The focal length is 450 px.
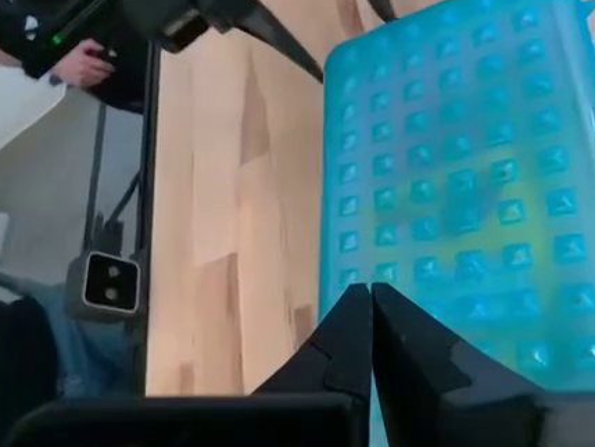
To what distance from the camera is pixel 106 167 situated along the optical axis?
2287 mm

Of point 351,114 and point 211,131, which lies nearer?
point 351,114

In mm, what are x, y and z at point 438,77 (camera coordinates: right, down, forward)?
(62, -64, 191)

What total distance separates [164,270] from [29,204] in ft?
8.879

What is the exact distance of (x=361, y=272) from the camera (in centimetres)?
18.3

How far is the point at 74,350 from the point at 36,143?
2641 millimetres

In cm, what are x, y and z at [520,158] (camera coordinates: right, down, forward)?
(8.2, -2.4, 15.8)

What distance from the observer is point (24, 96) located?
9.353 feet

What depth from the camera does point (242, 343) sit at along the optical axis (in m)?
0.297

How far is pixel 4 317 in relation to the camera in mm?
706

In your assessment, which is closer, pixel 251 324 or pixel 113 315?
pixel 251 324

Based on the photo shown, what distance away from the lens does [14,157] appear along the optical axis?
3.064 m

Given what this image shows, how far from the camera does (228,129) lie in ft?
1.258

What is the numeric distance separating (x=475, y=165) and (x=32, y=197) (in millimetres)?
2973

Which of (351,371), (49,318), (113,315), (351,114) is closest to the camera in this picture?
(351,371)

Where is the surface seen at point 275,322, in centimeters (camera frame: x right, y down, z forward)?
(-1.3, 6.3, 28.6)

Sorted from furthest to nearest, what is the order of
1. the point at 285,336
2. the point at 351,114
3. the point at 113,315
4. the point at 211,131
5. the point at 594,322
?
the point at 211,131 > the point at 113,315 > the point at 285,336 > the point at 351,114 > the point at 594,322

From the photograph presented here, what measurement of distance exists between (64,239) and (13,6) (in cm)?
184.3

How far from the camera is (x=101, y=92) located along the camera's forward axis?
130.3cm

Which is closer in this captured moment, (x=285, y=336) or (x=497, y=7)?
(x=497, y=7)

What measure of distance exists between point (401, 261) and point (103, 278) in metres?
0.250

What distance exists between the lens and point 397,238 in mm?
178

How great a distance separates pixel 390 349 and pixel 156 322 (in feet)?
1.003
